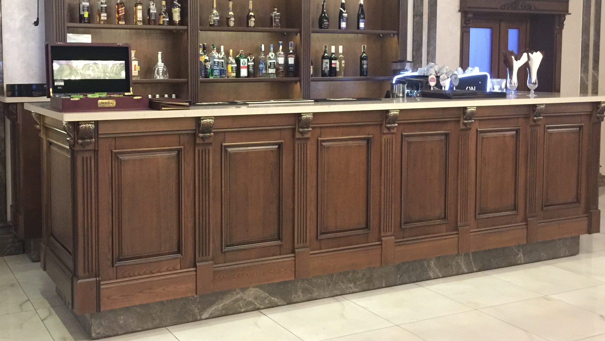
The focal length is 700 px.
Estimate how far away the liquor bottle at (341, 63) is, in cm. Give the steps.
Edges: (341, 45), (341, 77)
True size ≈ 30.5 cm
Size in the image = 77 − 45 = 32 px
Distance from the camera = focal length × true size / size in the image = 700 × 30.5 / 32 = 667.2 cm
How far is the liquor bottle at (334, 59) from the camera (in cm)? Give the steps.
Edges: (334, 45), (333, 76)
True size ≈ 30.0 cm
Size in the image = √((334 − 333)² + (76 − 45)²) = 31 px
Distance from the camera = focal length × true size / size in the image = 700 × 30.0 / 31 = 677.4 cm
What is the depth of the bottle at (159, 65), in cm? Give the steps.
Edges: (160, 51), (160, 79)
True size ≈ 23.8 cm
Size in the image = 79 − 51 = 28 px
Distance from the camera = focal length × true size / size in the image = 700 × 23.8 / 28 = 595.0 cm
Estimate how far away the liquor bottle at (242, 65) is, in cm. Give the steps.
Edges: (240, 50), (243, 77)
True size ≈ 24.5 cm
Size in the image = √((243 − 240)² + (77 − 50)²) = 27 px
Distance from the camera = focal length × true size / size in the image = 700 × 24.5 / 27 = 635.2 cm
